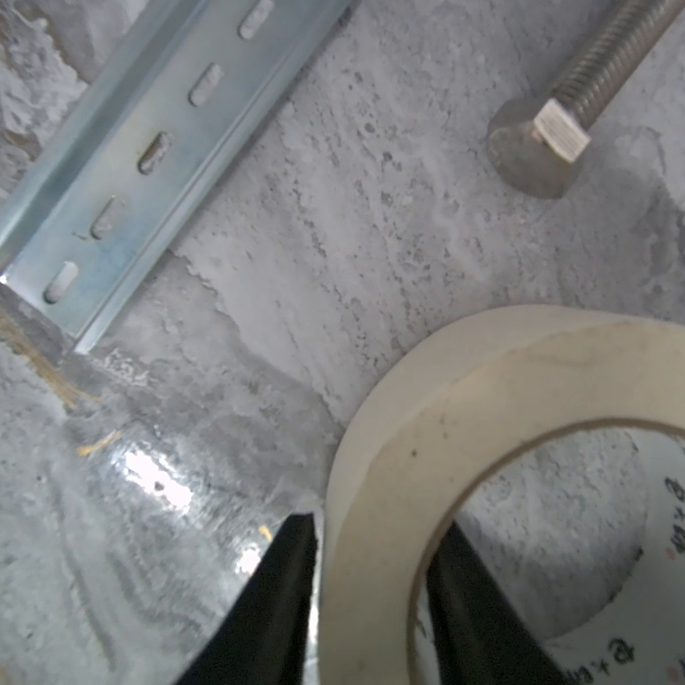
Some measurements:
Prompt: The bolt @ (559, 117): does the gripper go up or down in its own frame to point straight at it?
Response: Up.

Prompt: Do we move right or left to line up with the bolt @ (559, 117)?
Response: Right.

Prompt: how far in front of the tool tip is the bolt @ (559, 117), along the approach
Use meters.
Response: 0.030 m.

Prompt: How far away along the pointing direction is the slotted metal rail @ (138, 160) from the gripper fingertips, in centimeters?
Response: 4.3 cm.

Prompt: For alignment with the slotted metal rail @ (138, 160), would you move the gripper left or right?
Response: Left.

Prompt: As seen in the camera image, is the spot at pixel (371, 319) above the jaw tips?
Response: Yes.

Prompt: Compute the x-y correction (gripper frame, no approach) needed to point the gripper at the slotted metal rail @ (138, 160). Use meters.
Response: 0.059 m to the left / 0.078 m up.

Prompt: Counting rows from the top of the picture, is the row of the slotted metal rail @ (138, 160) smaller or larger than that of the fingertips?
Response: Smaller.

